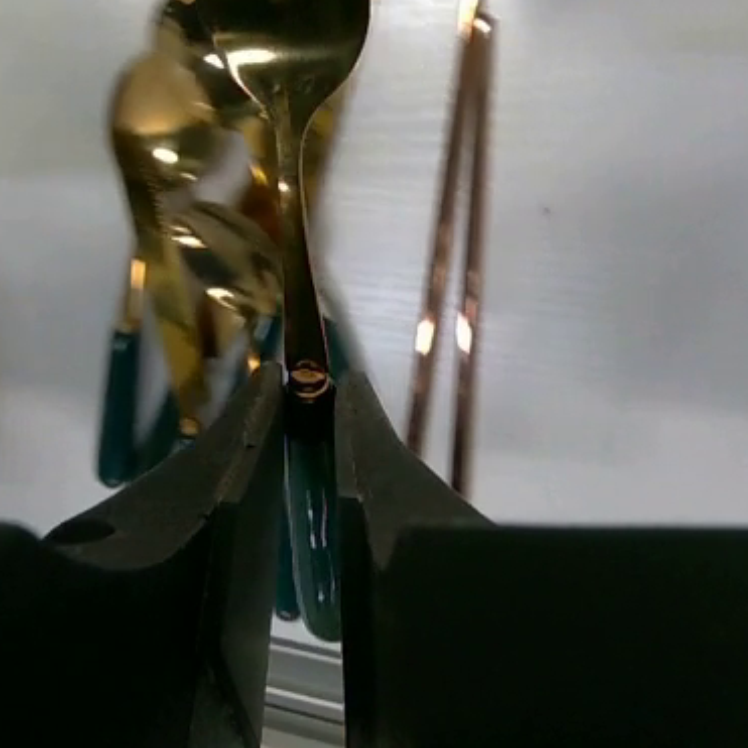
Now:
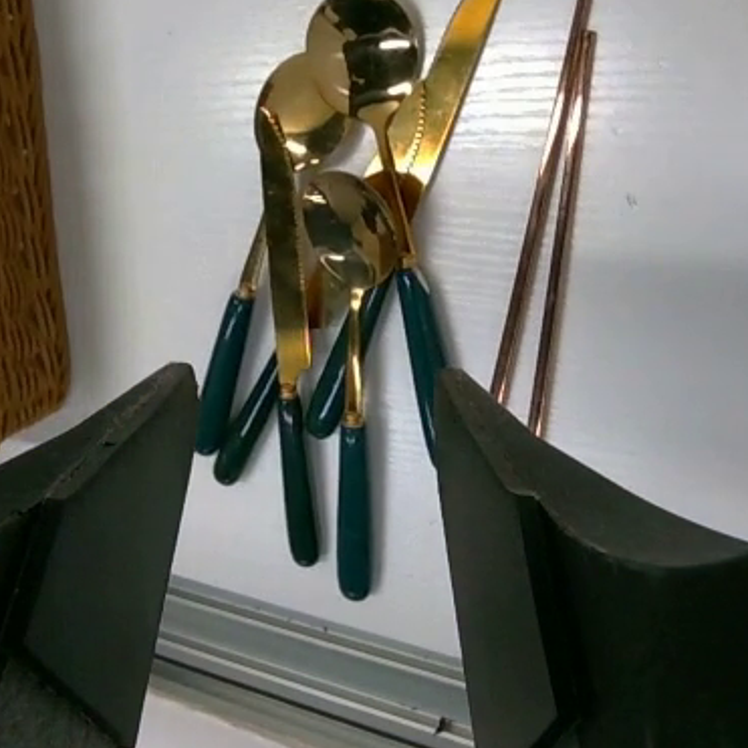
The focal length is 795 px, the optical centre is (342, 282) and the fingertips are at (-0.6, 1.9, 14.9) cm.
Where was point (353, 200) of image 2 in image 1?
[234, 246]
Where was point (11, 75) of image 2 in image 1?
out of view
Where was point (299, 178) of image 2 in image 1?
[168, 199]
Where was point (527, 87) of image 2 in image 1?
[419, 78]
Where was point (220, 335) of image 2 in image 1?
[108, 370]
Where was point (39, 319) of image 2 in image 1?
out of view
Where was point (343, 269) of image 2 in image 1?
[235, 304]
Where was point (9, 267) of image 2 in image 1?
out of view
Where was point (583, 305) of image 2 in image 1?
[502, 320]
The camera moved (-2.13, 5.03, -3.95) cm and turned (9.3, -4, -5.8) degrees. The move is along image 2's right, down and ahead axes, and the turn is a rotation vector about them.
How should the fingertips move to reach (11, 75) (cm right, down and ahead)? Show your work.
Match in image 1: out of view, so can't triangulate
Depth by eye ≈ 34.8 cm
Right of the camera ≈ -14.7 cm
Down from the camera ≈ -9.2 cm
Offset = (right, down, depth) - fingertips = (-14.7, -9.2, 34.8) - (-0.6, 1.9, 14.9) = (-14.1, -11.1, 19.9) cm
Is that point where the fingertips would close? no
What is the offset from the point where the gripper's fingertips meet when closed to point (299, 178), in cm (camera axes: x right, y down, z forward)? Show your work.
Match in image 1: (168, 199)
Lens distortion: small
Without the rotation = (168, 199) rotated by (-9.3, 4, 5.8) degrees = (229, 314)
Disparity in y = 314 - 178 = 136 px
Pixels from centre = 314 - 282 = 32 px
Depth = (focal length × move down - pixels from centre × move ahead) / disparity = (795 × 5.03 - 32 × (-3.95)) / 136 = (3998.85 - (-126.4)) / 136 = 4125.25 / 136 = 30.3 cm
Right of the camera = (x - centre x) × depth / focal length = (299 - 342) × 30.3 / 795 = -1.6 cm
Down from the camera = (y - centre y) × depth / focal length = (178 - 282) × 30.3 / 795 = -4.0 cm
Offset = (right, down, depth) - fingertips = (-1.6, -4.0, 30.3) - (-0.6, 1.9, 14.9) = (-1.0, -5.9, 15.4) cm
Is that point where the fingertips would close? no
